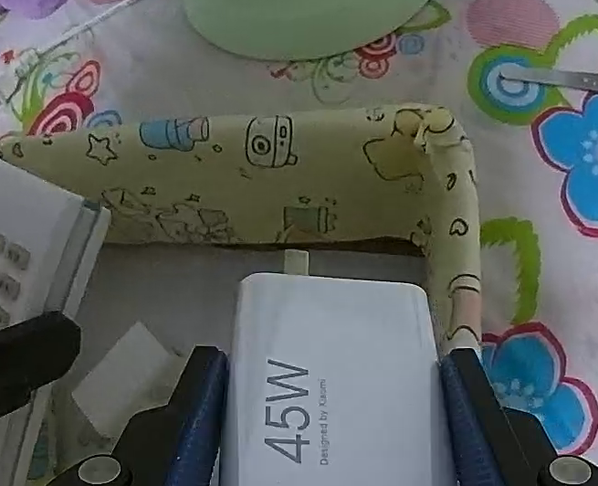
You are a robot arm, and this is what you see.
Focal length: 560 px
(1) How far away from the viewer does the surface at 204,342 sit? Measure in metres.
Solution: 0.257
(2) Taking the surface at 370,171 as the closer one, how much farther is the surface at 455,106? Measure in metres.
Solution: 0.094
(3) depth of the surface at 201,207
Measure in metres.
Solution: 0.228
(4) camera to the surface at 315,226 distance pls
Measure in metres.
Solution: 0.233
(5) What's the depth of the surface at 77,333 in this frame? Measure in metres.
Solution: 0.139
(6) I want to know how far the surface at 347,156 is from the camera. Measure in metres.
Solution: 0.188
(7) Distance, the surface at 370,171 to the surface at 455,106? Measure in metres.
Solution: 0.121
